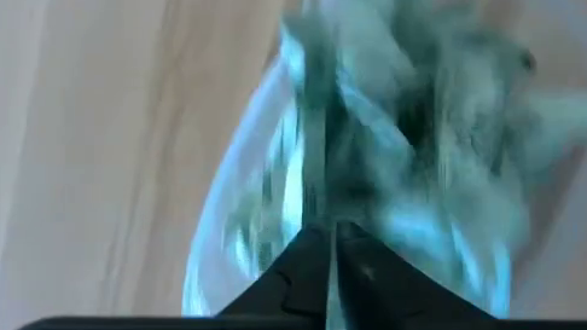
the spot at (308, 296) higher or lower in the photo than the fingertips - Lower.
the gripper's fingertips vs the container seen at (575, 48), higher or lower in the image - Lower.
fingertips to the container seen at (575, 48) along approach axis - 6 cm.
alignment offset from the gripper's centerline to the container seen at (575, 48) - Right by 9 cm / up by 5 cm.
